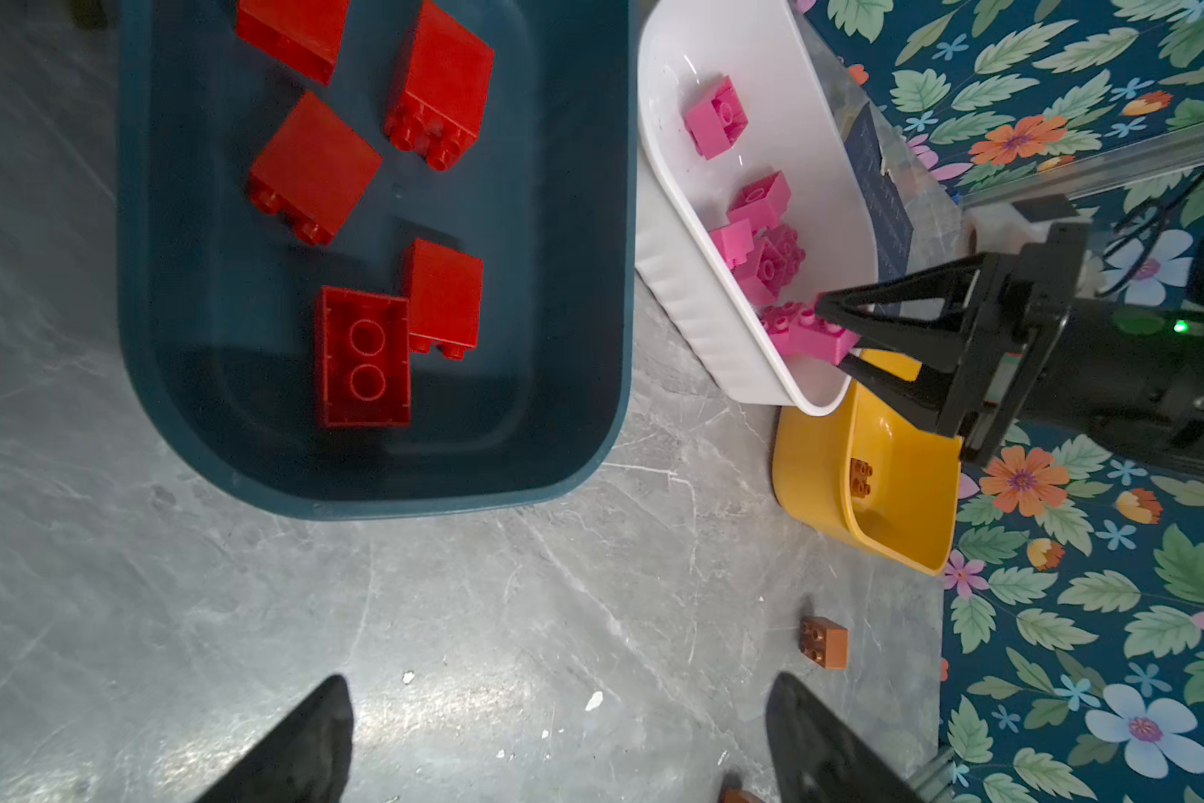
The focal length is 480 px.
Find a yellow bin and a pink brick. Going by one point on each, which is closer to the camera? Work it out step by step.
Yellow bin: at (897, 522), depth ≈ 48.2 cm
Pink brick: at (717, 119), depth ≈ 30.7 cm
Depths: 30.7 < 48.2
Closer: pink brick
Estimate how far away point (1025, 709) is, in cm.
60.8
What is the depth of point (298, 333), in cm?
18.6
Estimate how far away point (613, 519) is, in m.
0.29
